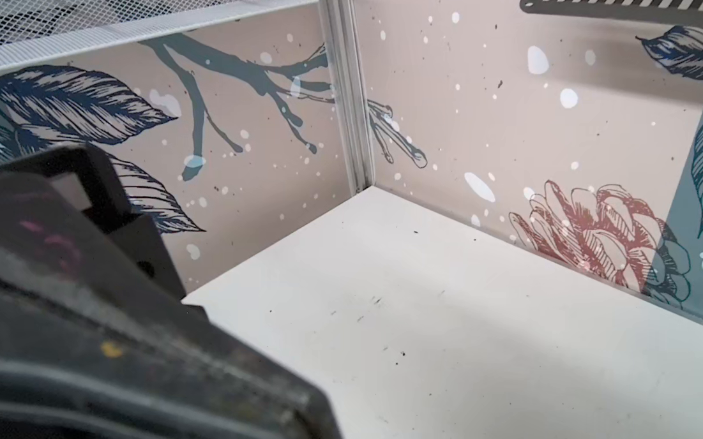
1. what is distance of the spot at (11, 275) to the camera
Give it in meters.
Somewhere near 0.075 meters.
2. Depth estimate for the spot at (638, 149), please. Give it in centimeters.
48.8 centimeters or so.
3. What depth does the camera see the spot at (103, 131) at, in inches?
That's 24.5 inches.
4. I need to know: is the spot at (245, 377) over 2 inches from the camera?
Yes
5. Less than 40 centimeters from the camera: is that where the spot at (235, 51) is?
No
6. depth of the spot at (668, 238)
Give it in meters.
Looks like 0.488 meters.
